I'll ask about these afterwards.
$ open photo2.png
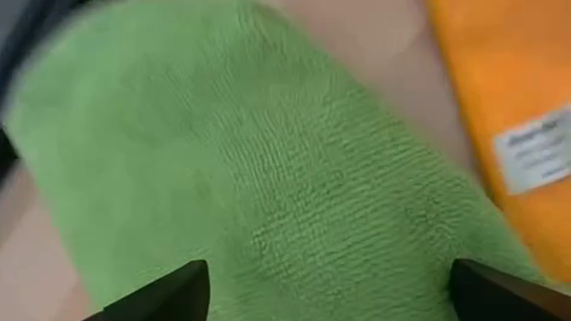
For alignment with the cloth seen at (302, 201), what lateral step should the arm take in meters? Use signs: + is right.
-0.007
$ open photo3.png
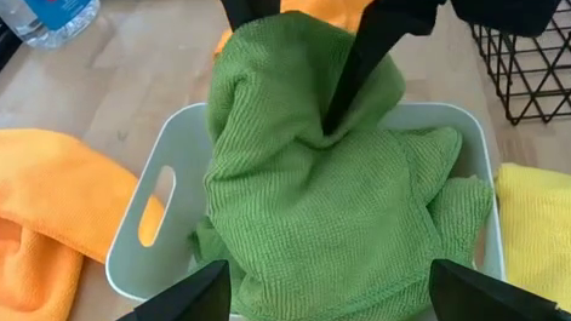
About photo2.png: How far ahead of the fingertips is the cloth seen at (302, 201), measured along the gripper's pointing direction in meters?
0.021
